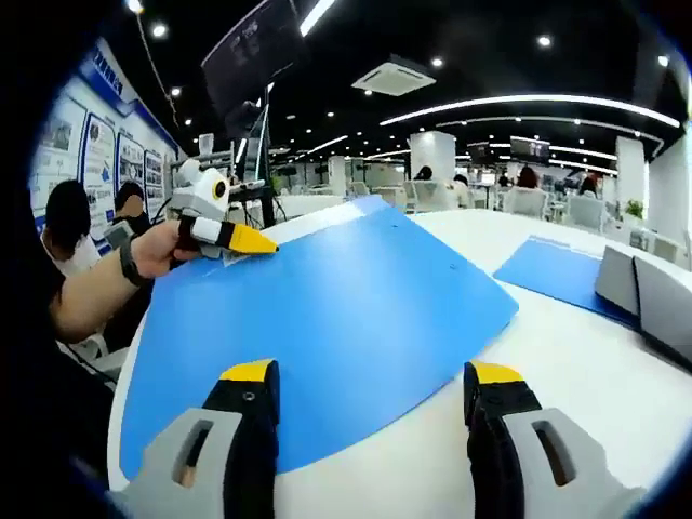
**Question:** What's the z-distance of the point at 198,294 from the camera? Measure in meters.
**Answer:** 0.174 m

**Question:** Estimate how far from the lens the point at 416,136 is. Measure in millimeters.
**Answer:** 5314 mm

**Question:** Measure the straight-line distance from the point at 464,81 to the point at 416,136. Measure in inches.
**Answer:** 107.9 in

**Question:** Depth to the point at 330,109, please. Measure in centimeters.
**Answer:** 407.6 cm

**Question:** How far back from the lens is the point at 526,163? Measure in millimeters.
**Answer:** 2424 mm

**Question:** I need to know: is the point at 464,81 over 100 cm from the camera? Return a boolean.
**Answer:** true

